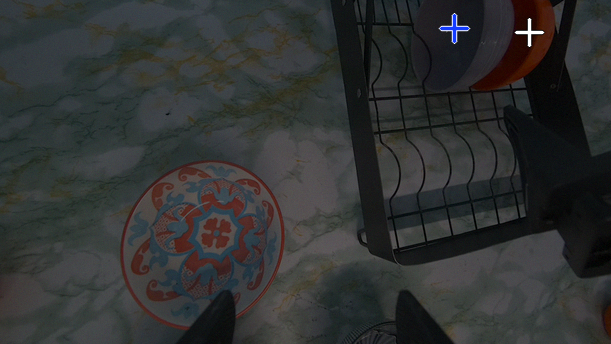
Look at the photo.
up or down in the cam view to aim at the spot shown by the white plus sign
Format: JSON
{"value": "up"}
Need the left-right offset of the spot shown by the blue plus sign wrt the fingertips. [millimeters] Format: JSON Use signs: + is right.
{"right_mm": 169}
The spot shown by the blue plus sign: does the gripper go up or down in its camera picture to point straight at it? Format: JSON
{"value": "up"}
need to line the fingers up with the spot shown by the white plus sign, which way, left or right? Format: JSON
{"value": "right"}
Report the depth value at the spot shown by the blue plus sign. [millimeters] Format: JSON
{"value_mm": 300}
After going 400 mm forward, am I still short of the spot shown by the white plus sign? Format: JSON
{"value": false}
